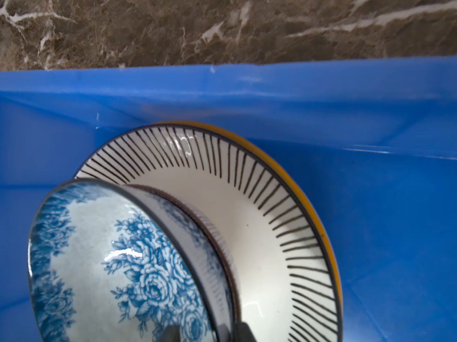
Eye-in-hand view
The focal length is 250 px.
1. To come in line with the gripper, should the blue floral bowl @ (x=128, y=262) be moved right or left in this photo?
right
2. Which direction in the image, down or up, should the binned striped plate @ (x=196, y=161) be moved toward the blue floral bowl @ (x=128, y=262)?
down
